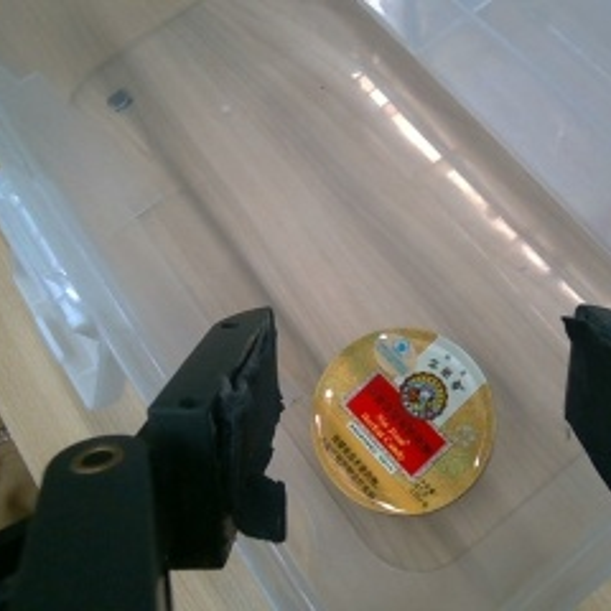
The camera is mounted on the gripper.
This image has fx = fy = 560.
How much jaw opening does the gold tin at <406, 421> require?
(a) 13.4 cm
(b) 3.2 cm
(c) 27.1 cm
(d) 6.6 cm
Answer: (d) 6.6 cm
